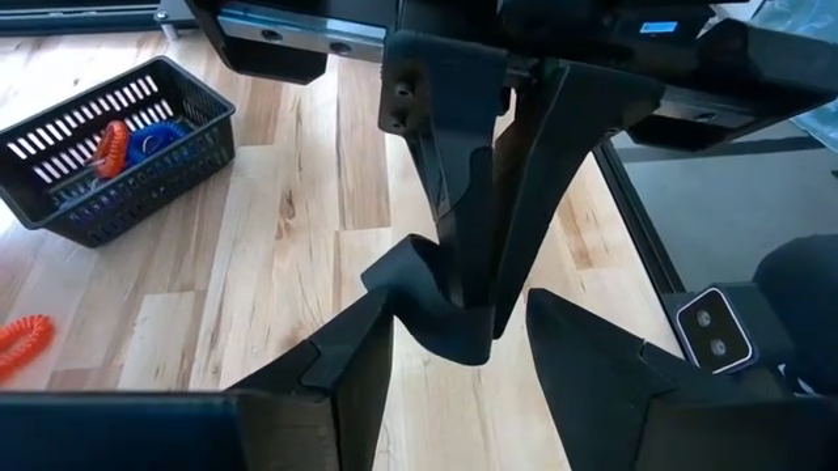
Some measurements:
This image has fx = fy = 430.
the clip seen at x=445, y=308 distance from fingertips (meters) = 0.004
